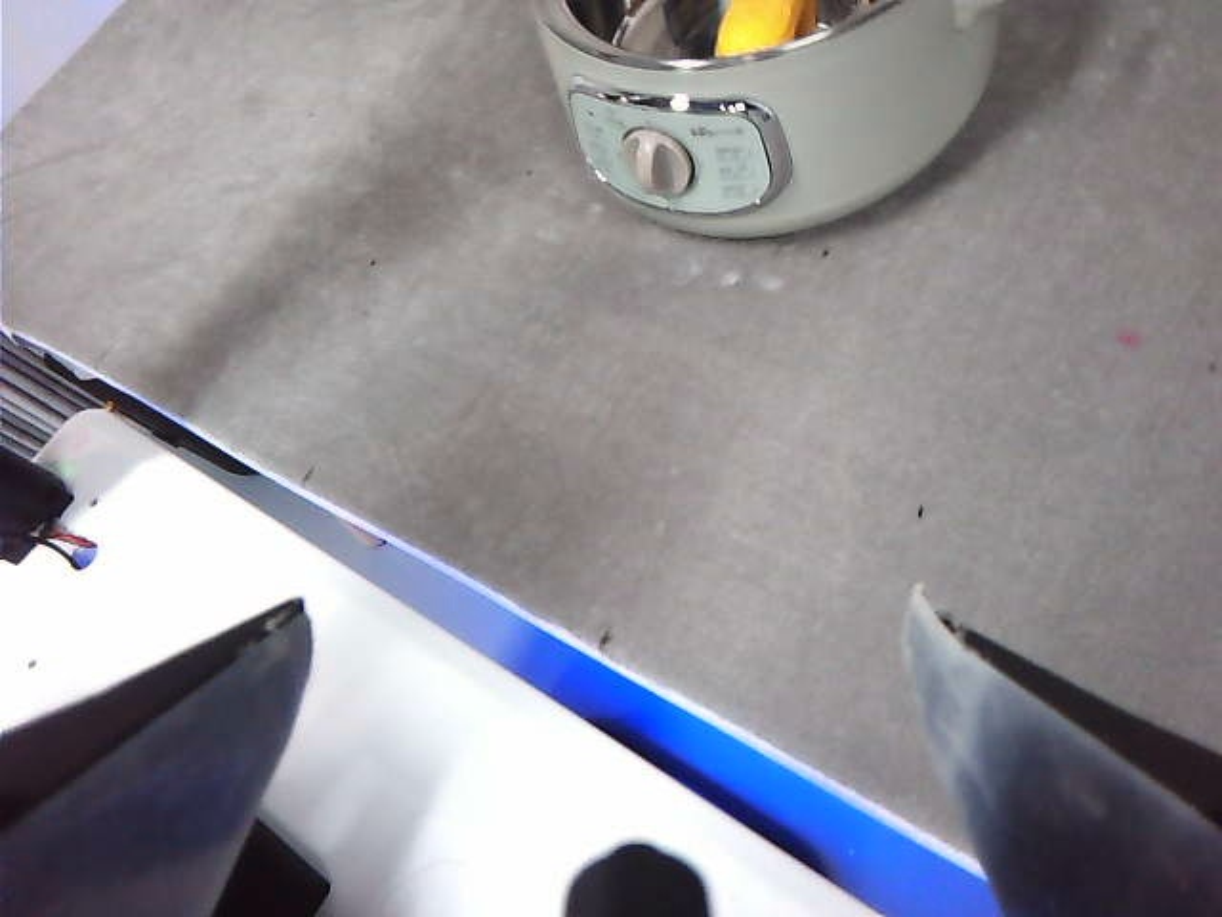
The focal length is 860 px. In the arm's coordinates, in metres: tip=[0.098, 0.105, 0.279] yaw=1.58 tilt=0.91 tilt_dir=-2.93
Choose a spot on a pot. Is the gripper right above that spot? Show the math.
Pot: at (762, 113)
Going straight down, the gripper lands at: (782, 828)
Gap right in the picture ≈ 0.026 m (measured in the arm's xy plane; from this camera angle, the point appears left of the landing spot)
Gap up in the picture ≈ 0.290 m
Picture right, in the arm's axes = (cos(yaw), sin(yaw)) = (cos(1.58), sin(1.58)) = (-0.009, 1.000)
Picture up, in the arm's axes = (-sin(yaw), cos(yaw)) = (-1.000, -0.009)
Move = gap right * picture right + gap up * picture up = 0.026 * (-0.009, 1.000) + 0.290 * (-1.000, -0.009) = (-0.290, 0.023) m
New position = tip + move = (0.098, 0.105) + (-0.290, 0.023) = (-0.192, 0.128) m
Length of the move = sqrt((-0.290)^2 + 0.023^2) = 0.291 m
Lined up (within 0.02 m)? 0.291 >= 0.02, so no
